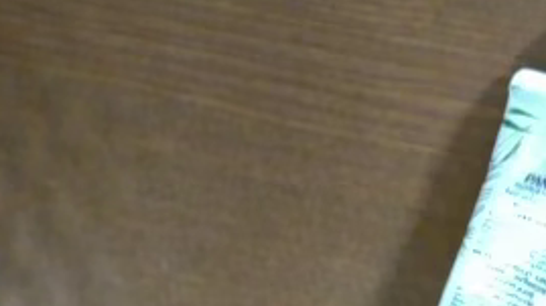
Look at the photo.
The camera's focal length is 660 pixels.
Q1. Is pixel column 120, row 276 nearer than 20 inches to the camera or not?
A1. Yes

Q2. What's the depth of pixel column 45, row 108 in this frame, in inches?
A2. It's 12.1 inches away.

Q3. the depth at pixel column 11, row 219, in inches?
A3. Close to 12.2 inches.

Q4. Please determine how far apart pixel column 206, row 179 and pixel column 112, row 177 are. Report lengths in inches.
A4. Best guess: 1.7 inches.

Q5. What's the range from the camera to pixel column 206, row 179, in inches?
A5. Roughly 11.6 inches from the viewpoint.

